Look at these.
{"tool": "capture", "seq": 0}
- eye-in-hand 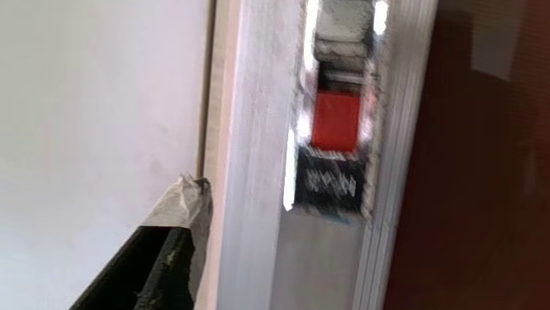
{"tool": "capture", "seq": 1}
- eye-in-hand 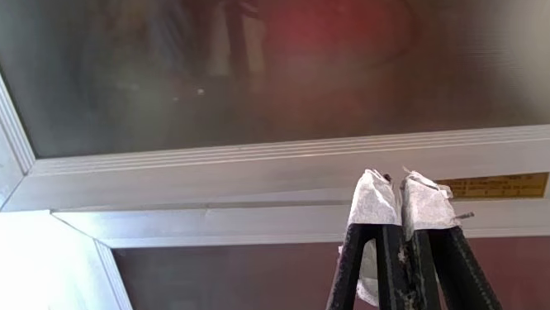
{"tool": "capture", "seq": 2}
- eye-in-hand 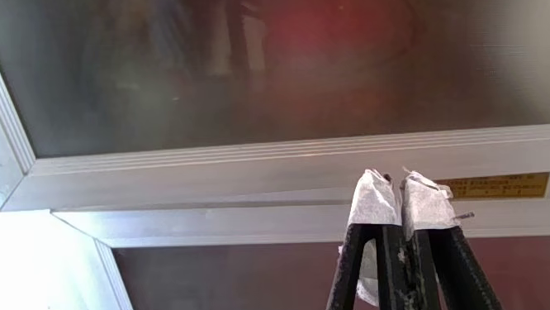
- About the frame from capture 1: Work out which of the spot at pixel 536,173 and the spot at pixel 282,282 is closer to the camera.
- The spot at pixel 536,173 is closer.
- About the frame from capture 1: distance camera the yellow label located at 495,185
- It's 34.6 cm away.
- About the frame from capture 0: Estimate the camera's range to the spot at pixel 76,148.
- Depth: 47.9 cm.
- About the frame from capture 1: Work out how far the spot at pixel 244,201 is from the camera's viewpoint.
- About 36.5 cm from the camera.
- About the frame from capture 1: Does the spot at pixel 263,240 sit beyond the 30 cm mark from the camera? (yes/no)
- yes
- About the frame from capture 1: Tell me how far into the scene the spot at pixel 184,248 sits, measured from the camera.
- I'd say 39.4 cm.
